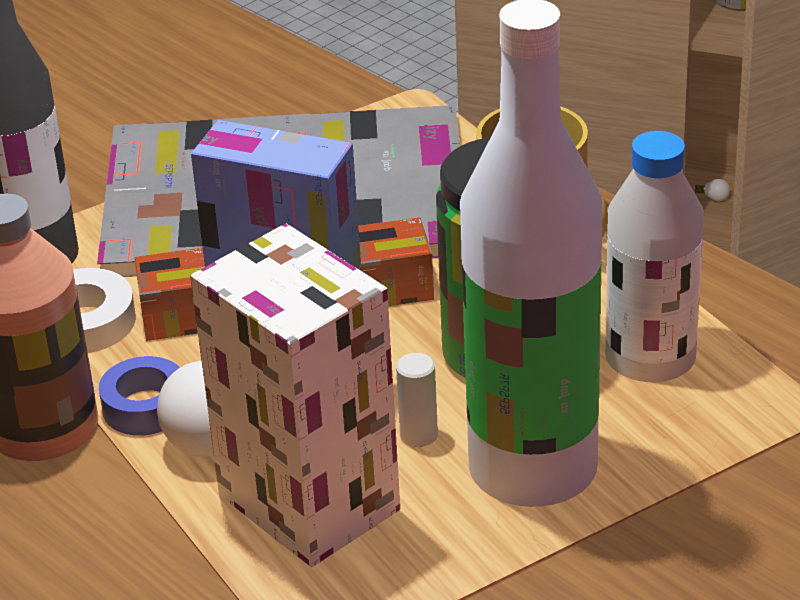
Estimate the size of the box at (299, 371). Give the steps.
Physical span ≈ 18.7 cm
Endpoints: (281, 226), (324, 558)
Span in the image = √((324 - 281)² + (558 - 226)²) = 335 px
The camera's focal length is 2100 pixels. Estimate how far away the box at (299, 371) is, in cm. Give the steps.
Depth = focal length · physical span / span in the image = 2100 · 18.7 / 335 = 117.2 cm
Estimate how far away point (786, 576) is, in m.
1.154
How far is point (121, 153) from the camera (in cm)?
149.4
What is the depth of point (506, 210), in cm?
109.0
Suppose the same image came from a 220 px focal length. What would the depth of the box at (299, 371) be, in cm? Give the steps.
Depth = focal length · physical span / span in the image = 220 · 18.7 / 335 = 12.3 cm
